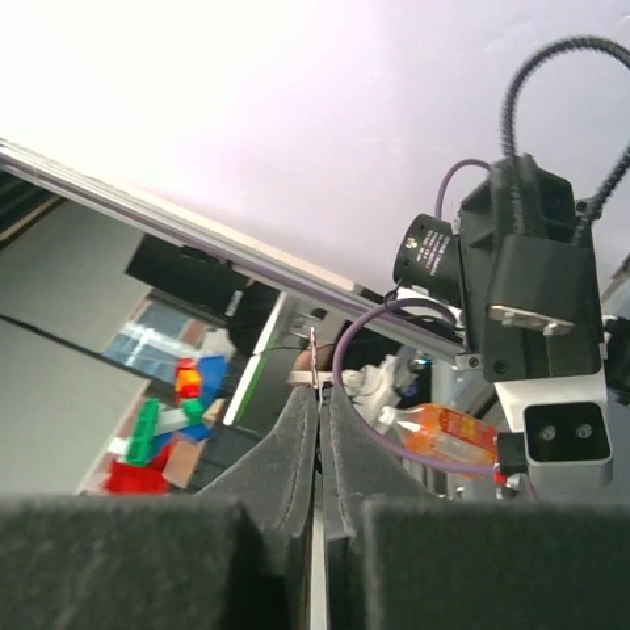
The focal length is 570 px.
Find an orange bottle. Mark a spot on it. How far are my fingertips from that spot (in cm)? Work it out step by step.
Where the fingertips would meet: pixel (320, 394), depth ≈ 14.9 cm
Orange bottle: pixel (444, 433), depth ≈ 90.7 cm
Ahead = object depth - fingertip depth = 90.7 - 14.9 = 75.8 cm
Right of the fingertips ≈ 18.8 cm
Down from the fingertips ≈ 16.1 cm
Straight-line distance = √(ahead² + right² + down²) = √(75.8² + 18.8² + 16.1²) = 79.7 cm
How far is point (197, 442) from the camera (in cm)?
268.0
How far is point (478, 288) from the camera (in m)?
0.32
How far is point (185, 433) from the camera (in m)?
2.79
